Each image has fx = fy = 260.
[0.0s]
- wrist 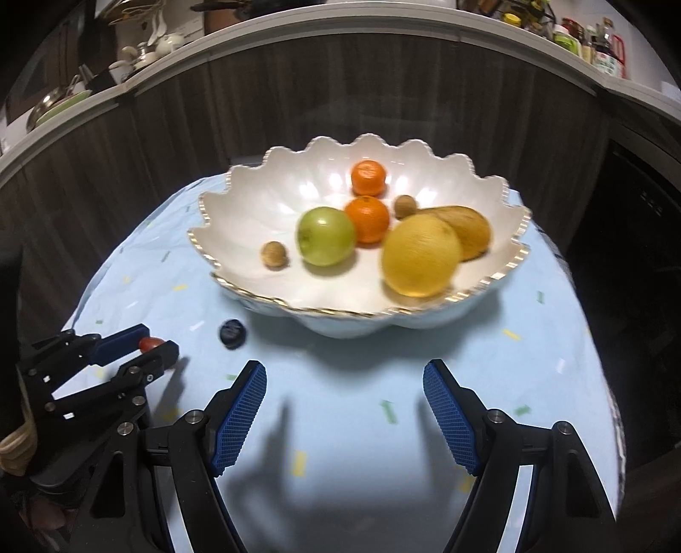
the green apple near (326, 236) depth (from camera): 19 centimeters
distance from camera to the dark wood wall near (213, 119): 53 centimeters
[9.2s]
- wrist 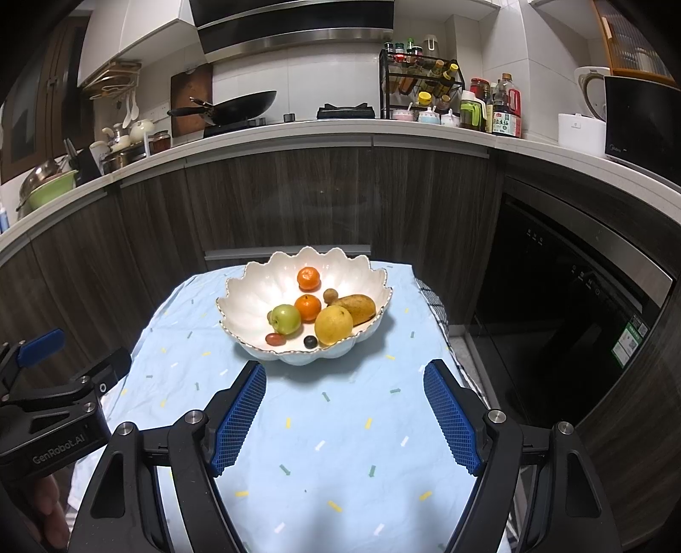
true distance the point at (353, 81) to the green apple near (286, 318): 116 centimeters
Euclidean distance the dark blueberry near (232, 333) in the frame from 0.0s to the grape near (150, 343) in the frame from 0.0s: 6 centimeters
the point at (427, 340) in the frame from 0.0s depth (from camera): 17 centimeters
